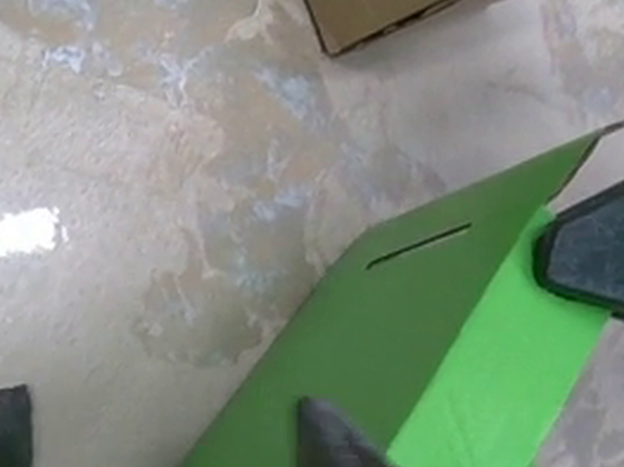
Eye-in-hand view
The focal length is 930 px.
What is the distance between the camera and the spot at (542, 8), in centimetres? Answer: Around 36.1cm
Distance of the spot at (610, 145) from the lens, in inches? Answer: Around 14.8in
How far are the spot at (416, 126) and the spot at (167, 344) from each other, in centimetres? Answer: Around 11.9cm
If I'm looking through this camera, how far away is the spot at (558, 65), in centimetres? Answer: Around 36.2cm
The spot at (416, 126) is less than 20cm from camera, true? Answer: Nope
